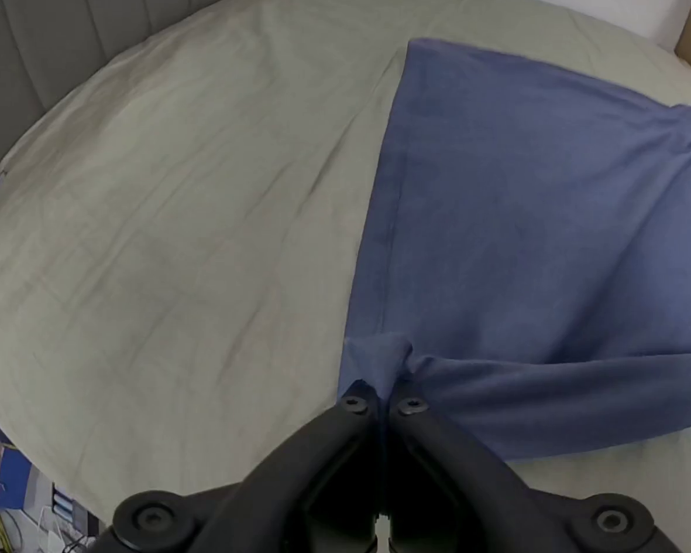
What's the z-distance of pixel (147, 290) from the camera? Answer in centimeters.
Somewhere near 18.0 centimeters.
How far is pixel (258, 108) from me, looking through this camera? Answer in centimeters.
About 27.8 centimeters.
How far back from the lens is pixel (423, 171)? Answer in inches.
It's 8.6 inches away.
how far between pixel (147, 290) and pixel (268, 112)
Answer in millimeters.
About 189 millimeters, straight-line.
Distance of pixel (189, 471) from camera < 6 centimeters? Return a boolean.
False
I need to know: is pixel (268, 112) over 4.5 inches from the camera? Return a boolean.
True
